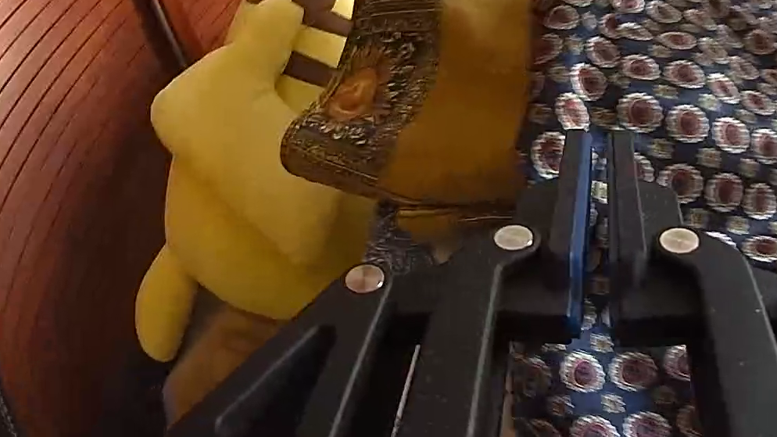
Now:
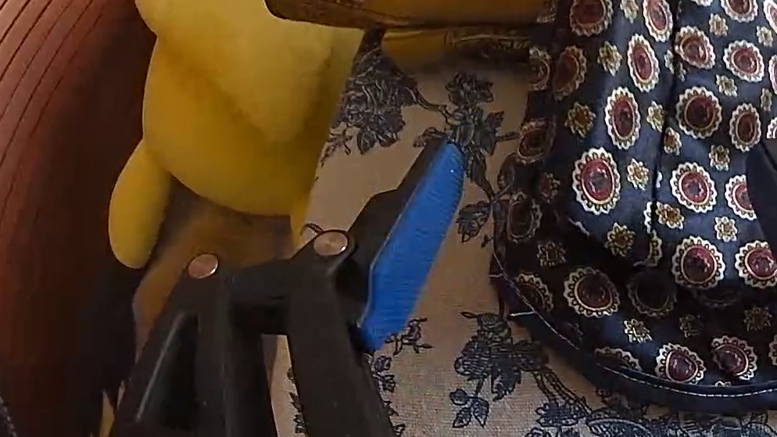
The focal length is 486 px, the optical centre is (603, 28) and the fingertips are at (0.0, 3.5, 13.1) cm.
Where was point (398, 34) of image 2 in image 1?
[411, 213]
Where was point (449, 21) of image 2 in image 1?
[458, 202]
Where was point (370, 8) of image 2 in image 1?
[383, 187]
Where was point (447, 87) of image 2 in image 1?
[460, 250]
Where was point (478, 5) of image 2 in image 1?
[483, 184]
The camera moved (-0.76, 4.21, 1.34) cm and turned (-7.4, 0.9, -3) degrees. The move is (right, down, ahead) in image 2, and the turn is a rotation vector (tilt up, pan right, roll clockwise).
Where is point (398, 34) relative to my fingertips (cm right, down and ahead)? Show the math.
In image 1: (411, 213)
Lens distortion: too large to triangulate
Estimated depth ≈ 16.2 cm
Right of the camera ≈ -7.3 cm
Down from the camera ≈ 0.2 cm
From the fingertips = (right, down, depth) − fingertips = (-7.3, 0.2, 16.2) − (0.0, 3.5, 13.1) = (-7.3, -3.3, 3.1) cm
Is that point where the fingertips would close? no
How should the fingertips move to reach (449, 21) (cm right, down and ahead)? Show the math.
In image 1: (458, 202)
Lens distortion: too large to triangulate
Estimated depth ≈ 16.4 cm
Right of the camera ≈ -5.4 cm
Down from the camera ≈ -0.2 cm
From the fingertips = (right, down, depth) − fingertips = (-5.4, -0.2, 16.4) − (0.0, 3.5, 13.1) = (-5.4, -3.7, 3.3) cm
Is that point where the fingertips would close? no
